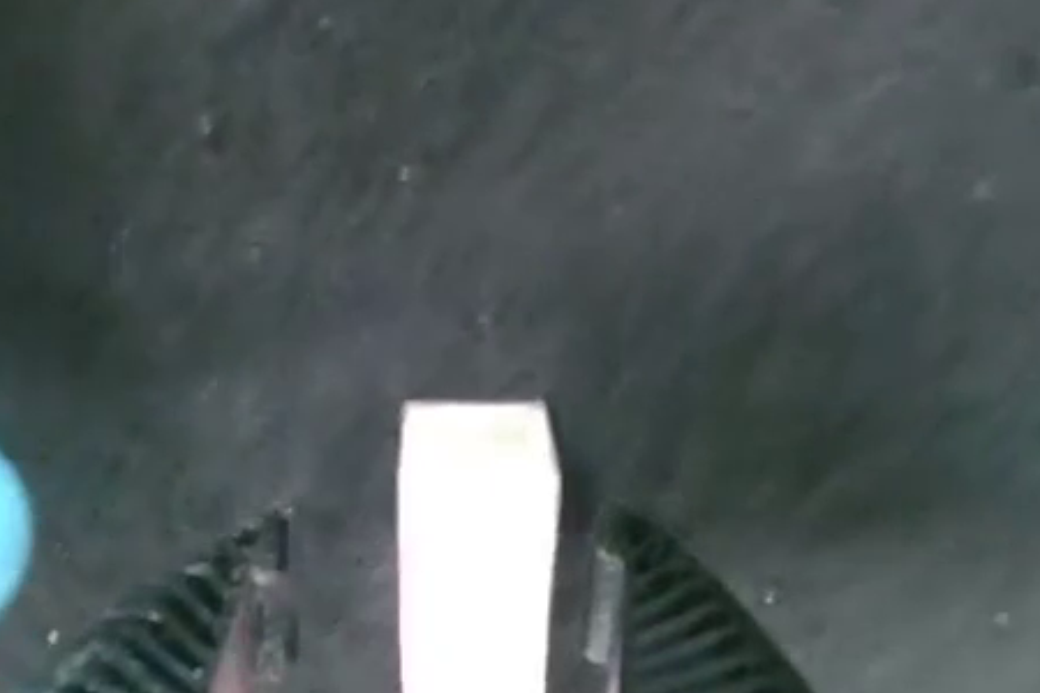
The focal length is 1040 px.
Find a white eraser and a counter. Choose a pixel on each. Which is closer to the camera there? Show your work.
White eraser: at (470, 631), depth: about 12.6 cm
Counter: at (685, 146), depth: about 10.1 cm
Depths: 10.1 < 12.6
Closer to the camera: counter
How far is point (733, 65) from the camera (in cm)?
9.7
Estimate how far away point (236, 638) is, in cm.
11.2
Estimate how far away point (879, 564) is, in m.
0.13
